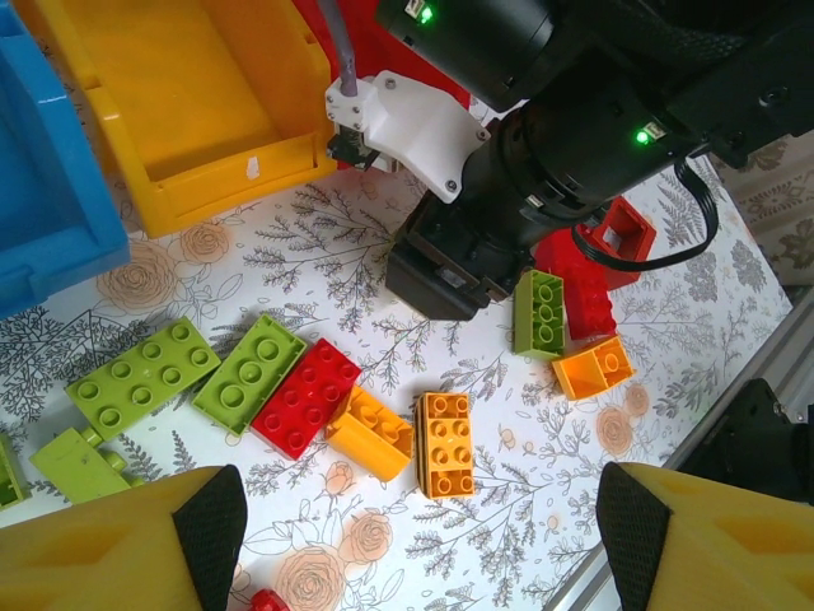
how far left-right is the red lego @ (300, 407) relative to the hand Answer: 6.3 cm left
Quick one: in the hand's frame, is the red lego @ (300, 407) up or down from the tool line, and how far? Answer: 9.8 cm down
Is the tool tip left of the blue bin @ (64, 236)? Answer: no
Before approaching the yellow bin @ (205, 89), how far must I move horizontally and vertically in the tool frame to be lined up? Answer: 13.5 cm left / 5.9 cm up
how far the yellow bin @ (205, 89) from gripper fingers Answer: 31.2 cm
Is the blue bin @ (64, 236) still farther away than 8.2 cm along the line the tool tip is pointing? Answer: yes
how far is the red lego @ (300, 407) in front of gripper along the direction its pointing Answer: 15.2 cm
